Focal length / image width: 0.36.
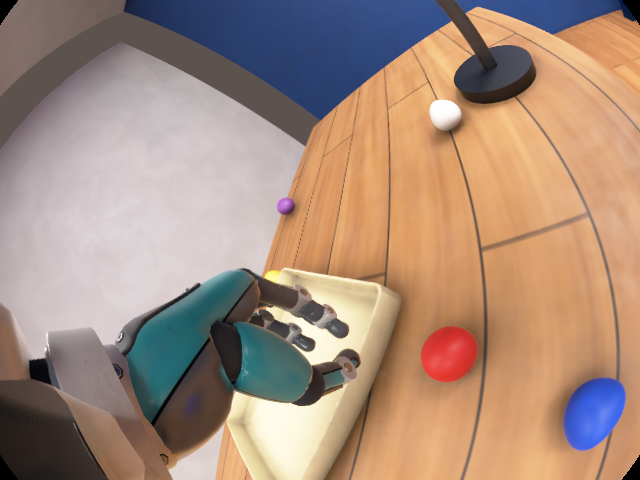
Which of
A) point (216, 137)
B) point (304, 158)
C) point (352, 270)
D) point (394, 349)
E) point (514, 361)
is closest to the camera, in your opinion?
point (514, 361)

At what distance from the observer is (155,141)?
149.2cm

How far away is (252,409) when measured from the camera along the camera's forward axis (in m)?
0.291

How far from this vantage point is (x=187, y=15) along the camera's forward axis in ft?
3.788

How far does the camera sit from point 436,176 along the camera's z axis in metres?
0.228

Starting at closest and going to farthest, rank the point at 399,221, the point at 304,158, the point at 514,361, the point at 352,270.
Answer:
the point at 514,361
the point at 399,221
the point at 352,270
the point at 304,158

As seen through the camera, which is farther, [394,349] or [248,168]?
[248,168]

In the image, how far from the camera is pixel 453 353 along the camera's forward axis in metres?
0.109

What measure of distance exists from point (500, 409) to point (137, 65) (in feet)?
10.241

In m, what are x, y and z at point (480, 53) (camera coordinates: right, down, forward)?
(0.195, -0.227, 0.168)

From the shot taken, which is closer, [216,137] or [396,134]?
[396,134]

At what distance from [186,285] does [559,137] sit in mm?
1813

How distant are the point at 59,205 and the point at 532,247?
7.129ft

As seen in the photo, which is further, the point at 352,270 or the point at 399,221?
the point at 352,270

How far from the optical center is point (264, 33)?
4.578 ft

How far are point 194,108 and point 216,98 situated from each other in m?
0.311

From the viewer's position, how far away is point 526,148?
5.60 inches

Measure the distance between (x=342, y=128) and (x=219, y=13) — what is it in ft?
6.701

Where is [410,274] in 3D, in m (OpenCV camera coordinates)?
(0.085, 0.032, 0.206)

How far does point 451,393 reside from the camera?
122mm

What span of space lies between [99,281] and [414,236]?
5.831ft

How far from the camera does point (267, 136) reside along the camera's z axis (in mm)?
2278

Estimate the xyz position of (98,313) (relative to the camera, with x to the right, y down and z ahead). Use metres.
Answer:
(-1.447, 0.480, 0.970)
